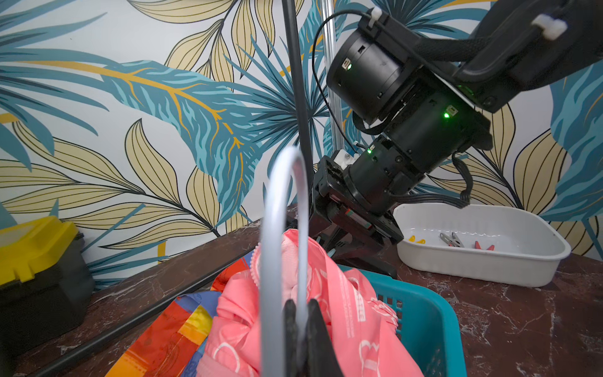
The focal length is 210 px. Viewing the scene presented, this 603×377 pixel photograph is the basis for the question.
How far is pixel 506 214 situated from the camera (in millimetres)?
427

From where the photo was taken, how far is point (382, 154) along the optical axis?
0.620 ft

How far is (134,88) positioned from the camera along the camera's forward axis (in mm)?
508

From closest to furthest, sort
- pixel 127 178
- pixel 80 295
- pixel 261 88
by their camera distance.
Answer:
pixel 80 295 < pixel 127 178 < pixel 261 88

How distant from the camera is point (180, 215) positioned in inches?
23.90

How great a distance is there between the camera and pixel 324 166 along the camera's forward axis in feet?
0.72

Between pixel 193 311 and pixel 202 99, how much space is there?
543 mm

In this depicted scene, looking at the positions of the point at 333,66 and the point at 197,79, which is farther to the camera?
the point at 197,79

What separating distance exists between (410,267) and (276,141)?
53.6cm

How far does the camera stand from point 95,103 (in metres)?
0.47

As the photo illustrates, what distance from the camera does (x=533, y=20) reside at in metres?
0.11

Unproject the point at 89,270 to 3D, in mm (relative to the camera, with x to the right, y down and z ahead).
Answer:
(-513, 187, 511)

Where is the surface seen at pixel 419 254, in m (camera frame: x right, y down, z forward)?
(0.216, 0.114, 0.383)

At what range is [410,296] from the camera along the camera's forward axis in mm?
230

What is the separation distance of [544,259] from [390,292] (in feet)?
0.85

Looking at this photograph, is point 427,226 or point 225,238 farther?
point 225,238

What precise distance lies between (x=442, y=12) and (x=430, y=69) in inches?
19.47

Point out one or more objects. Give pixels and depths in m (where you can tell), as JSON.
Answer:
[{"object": "white tub", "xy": [482, 270], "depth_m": 0.351}, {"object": "white hanger", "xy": [280, 196]}]
